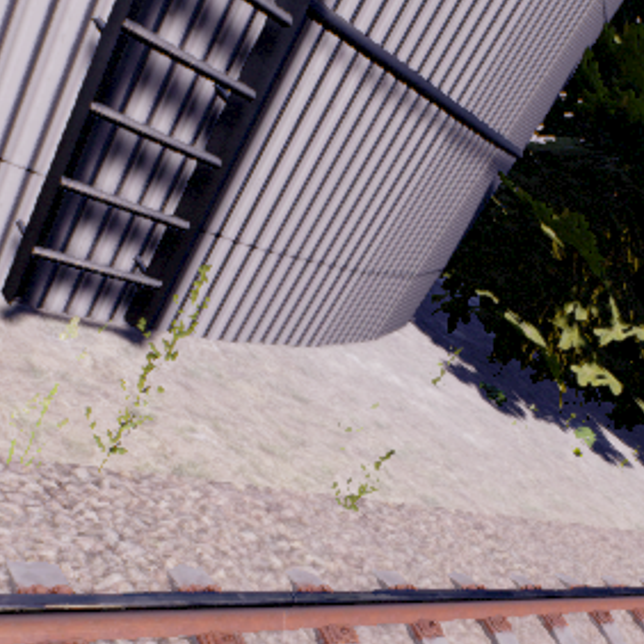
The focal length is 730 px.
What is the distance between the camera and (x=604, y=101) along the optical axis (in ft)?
29.7

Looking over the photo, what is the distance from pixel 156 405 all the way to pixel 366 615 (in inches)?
91.1

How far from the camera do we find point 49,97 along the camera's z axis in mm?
5272

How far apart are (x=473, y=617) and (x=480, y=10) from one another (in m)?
5.04

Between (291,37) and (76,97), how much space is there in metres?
1.42

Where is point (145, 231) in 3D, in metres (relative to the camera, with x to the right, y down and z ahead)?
(-1.29, -0.60, 6.06)

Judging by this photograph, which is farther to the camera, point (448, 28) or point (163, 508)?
point (448, 28)

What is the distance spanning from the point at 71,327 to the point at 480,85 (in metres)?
4.79

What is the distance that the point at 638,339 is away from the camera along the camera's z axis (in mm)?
10537

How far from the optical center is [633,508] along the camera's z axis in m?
9.53

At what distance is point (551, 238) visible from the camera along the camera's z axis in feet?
32.0

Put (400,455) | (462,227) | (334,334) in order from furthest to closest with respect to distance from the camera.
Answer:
(462,227)
(334,334)
(400,455)

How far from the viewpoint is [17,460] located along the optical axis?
4.34 m

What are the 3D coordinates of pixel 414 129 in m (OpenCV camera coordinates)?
(0.90, -1.68, 7.10)

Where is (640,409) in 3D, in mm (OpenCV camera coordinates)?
(5067, 1390, 10968)

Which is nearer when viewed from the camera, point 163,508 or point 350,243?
point 163,508

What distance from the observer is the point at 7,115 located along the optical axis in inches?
206

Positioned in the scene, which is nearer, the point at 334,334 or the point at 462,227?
the point at 334,334

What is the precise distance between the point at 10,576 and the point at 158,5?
3597 millimetres

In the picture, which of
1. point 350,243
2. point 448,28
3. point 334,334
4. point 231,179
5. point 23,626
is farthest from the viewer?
point 334,334

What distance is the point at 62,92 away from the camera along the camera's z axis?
208 inches

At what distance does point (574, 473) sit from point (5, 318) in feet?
23.1

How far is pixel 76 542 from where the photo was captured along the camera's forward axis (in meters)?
3.82
